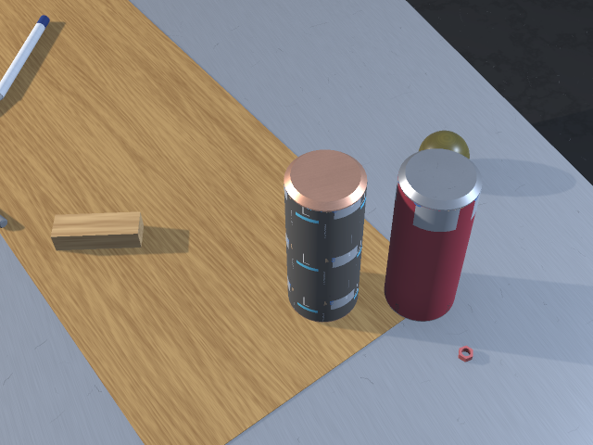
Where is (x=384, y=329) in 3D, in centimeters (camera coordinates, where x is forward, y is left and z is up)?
(59.0, -6.5, -7.9)

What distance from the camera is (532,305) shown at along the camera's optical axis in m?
0.603

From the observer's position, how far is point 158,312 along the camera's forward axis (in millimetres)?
602

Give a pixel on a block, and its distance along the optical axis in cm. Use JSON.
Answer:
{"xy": [97, 231], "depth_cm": 63.0}

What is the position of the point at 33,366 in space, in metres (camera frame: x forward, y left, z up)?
(0.575, 0.188, -0.103)

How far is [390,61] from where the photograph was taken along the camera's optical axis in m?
0.788

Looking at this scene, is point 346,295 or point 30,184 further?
point 30,184

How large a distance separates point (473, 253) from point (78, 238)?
0.312m

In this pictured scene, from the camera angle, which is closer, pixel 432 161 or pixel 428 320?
pixel 432 161

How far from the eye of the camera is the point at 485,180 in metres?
0.685

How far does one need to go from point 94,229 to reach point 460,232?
28.9cm

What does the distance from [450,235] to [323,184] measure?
88 mm

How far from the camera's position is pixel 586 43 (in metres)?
2.133

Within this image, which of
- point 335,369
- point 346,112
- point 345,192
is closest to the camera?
point 345,192

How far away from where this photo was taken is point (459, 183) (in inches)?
19.71

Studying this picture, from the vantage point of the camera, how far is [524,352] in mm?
577

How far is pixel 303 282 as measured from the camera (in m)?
0.558

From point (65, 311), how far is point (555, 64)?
1.765 meters
